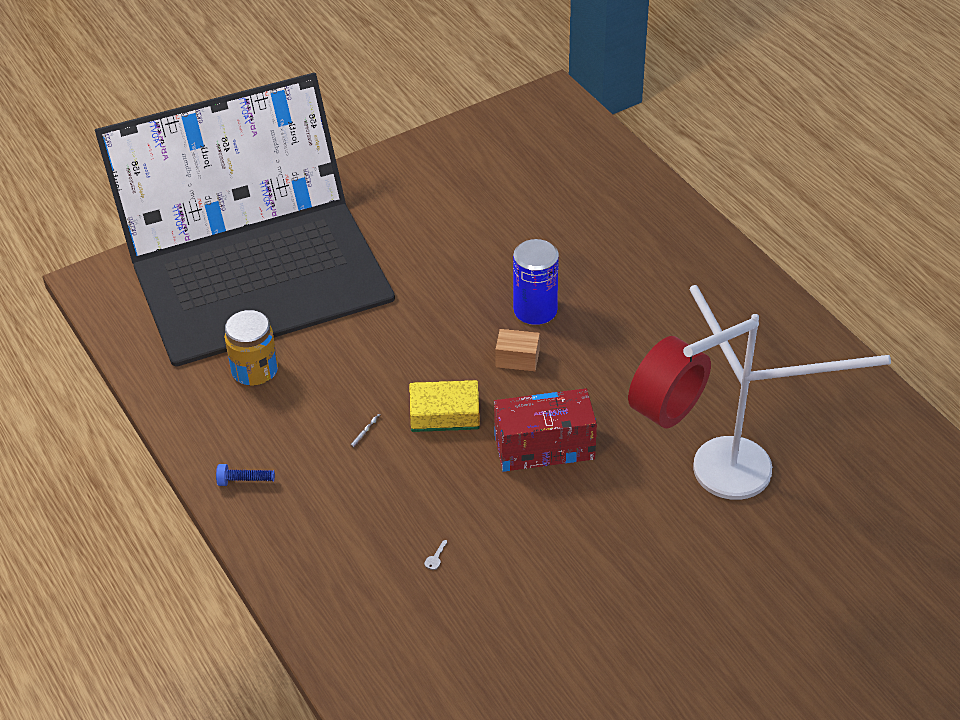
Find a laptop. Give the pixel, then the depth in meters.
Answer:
[239,216], 2.574 meters

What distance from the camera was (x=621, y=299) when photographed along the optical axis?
2.48 meters

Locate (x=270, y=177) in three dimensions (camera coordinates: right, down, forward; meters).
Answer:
(-0.332, -0.289, 2.572)

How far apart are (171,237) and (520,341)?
0.59 metres

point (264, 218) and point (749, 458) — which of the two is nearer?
point (749, 458)

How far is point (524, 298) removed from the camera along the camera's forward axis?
240.8 cm

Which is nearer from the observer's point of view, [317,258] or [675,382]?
[675,382]

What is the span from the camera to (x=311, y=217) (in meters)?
2.60

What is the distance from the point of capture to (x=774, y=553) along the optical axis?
7.049ft

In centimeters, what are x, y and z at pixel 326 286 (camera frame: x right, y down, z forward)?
(-23.6, -11.3, 249.5)

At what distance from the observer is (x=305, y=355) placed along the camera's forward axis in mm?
2412

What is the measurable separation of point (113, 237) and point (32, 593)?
1031mm

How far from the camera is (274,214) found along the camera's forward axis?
2593 mm

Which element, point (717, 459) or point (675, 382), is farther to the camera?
point (717, 459)

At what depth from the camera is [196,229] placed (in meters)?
2.56

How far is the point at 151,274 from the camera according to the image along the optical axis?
2521 millimetres

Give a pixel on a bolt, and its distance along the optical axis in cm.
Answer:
(241, 475), 223.0 cm

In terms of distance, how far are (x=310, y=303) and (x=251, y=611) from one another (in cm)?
54.6

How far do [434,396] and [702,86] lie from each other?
86.18 inches
